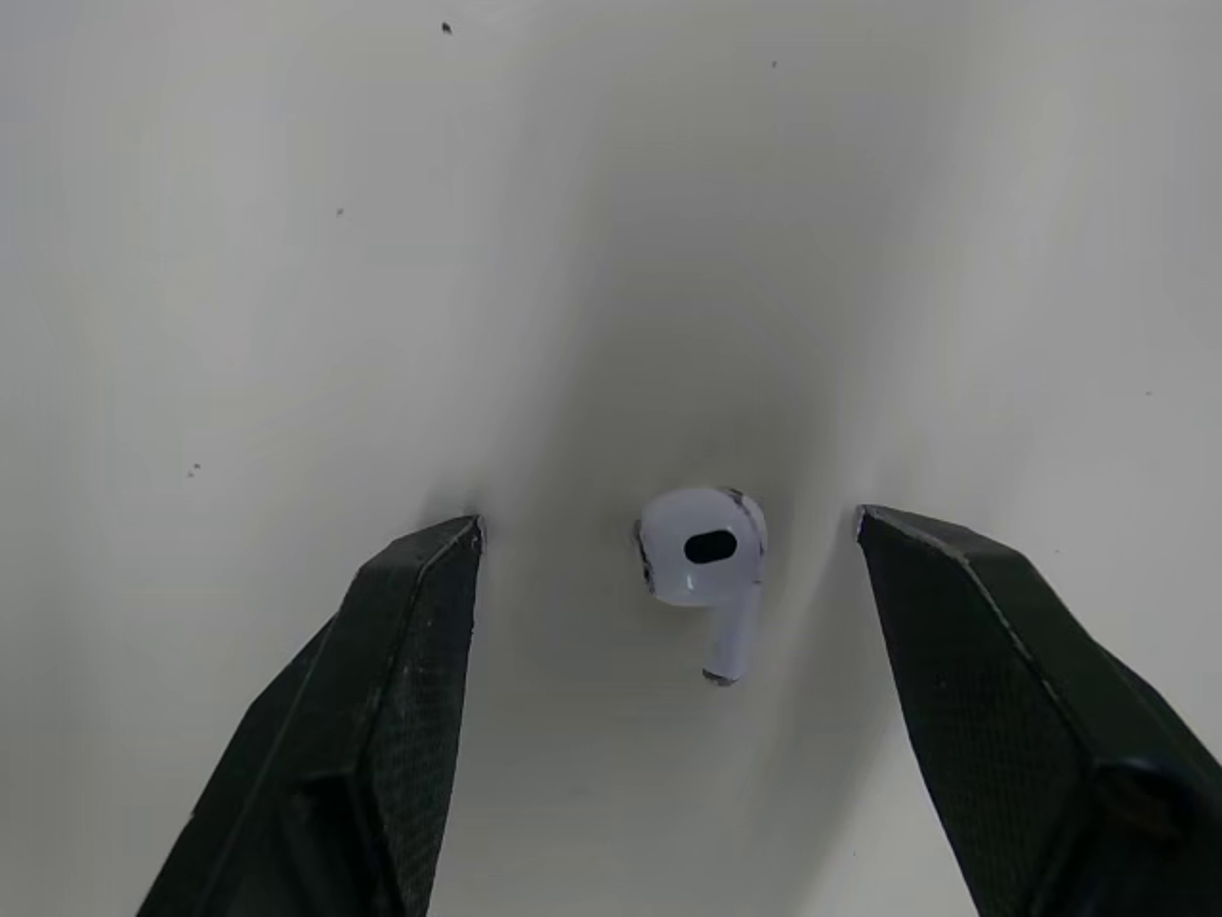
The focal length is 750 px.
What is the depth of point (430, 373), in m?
0.10
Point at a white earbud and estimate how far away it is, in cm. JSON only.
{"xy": [703, 566], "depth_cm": 9.9}
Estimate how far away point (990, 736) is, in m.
0.07
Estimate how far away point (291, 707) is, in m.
0.06
